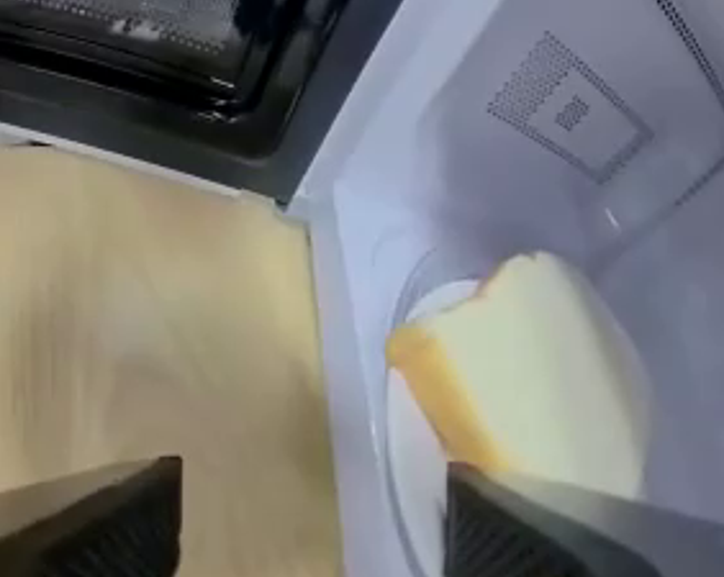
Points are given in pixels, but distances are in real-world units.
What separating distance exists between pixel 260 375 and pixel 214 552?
0.077m

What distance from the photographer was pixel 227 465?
0.142 m

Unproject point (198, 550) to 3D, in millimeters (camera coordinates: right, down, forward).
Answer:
(-58, 99, 121)

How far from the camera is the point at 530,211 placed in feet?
0.901

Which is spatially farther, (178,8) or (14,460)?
(178,8)

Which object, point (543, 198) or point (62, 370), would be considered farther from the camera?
point (543, 198)

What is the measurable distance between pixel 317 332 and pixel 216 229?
0.257ft

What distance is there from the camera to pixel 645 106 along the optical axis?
0.704 feet

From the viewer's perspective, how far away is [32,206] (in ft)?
0.492

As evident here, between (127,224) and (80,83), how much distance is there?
0.077 metres

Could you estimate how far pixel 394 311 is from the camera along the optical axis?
0.539ft

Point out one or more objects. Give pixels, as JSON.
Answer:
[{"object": "bread slice", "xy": [535, 367]}]

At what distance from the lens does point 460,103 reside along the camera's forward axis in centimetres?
20.2

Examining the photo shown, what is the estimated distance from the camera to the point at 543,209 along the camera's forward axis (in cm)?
27.9

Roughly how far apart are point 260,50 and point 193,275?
11.4 centimetres

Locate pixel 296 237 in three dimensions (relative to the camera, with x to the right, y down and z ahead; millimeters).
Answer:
(-38, -30, 223)

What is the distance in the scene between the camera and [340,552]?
5.66 inches

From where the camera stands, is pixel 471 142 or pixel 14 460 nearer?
pixel 14 460
